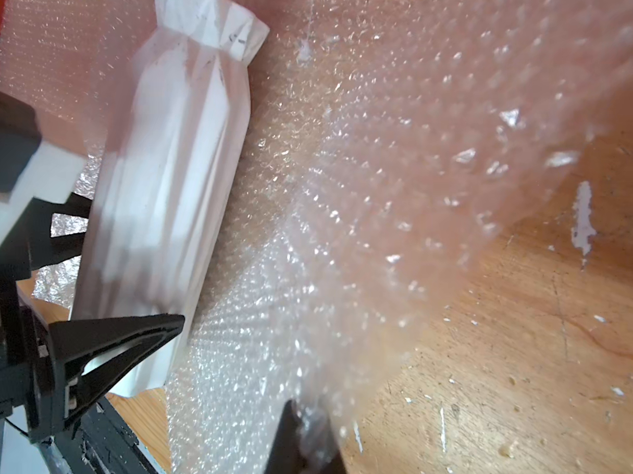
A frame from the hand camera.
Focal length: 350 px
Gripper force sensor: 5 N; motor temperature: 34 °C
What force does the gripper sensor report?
5 N
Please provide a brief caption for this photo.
Robot gripper and bubble wrap on a wooden table
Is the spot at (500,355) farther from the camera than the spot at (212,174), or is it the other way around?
the spot at (212,174)
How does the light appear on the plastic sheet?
The light produces many small, bright reflections across the plastic sheet.
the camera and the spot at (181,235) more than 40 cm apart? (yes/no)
no
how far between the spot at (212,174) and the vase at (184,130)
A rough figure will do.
3 cm
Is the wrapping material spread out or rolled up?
The wrapping material is spread out over part of the surface.
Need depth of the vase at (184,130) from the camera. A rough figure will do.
20 cm
